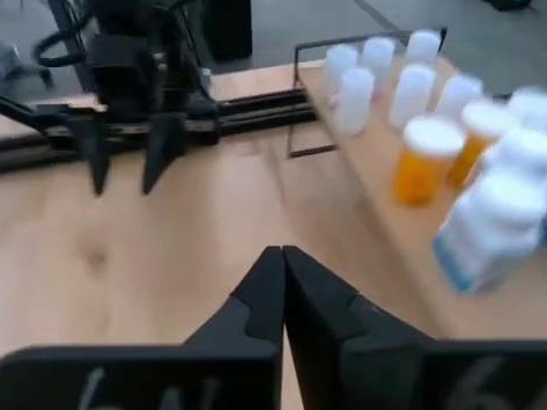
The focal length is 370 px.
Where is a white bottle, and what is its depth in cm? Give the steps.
Position in the image: (487, 238)
Edge pixels: (445, 275), (534, 185)
Size in the image = √((534 - 445)² + (275 - 185)²) = 127 px
Real size ≈ 8.9 cm
Distance = focal length · real size / size in the image = 370 · 8.9 / 127 = 25.9 cm
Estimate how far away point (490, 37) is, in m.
2.299
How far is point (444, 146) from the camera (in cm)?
28.2
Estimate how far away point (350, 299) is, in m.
0.074
